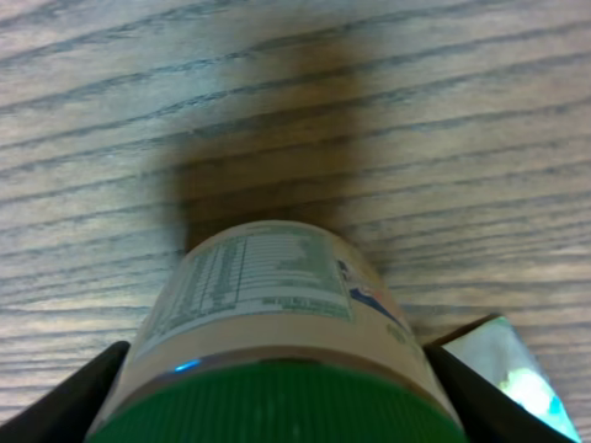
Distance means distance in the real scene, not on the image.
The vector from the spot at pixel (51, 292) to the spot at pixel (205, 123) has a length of 7.7 centimetres.
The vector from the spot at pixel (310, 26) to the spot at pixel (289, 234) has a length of 5.3 centimetres.
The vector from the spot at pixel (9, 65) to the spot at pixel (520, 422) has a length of 13.5 centimetres.
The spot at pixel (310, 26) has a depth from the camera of 9.9 centimetres.
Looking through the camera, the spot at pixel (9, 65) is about 10.1 centimetres away.
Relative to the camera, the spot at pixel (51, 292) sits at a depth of 12.9 centimetres.
